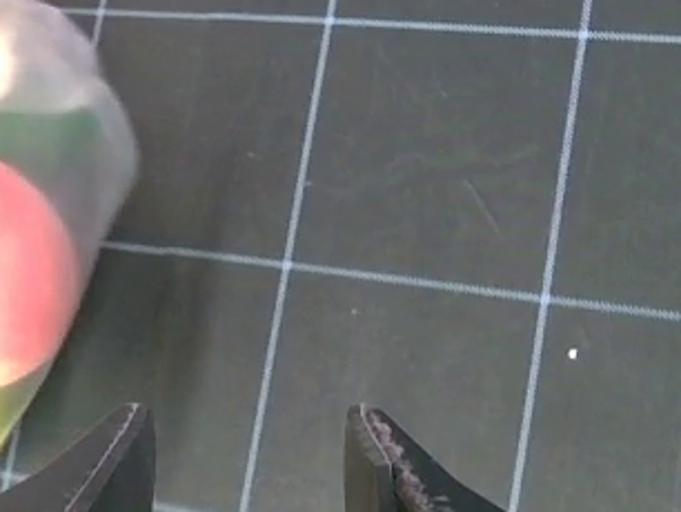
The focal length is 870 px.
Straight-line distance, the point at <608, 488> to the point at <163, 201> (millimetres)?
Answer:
215 millimetres
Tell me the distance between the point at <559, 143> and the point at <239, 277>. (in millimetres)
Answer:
139 millimetres
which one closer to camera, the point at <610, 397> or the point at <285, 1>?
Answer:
The point at <610, 397>
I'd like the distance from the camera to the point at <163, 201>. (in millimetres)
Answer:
379 millimetres
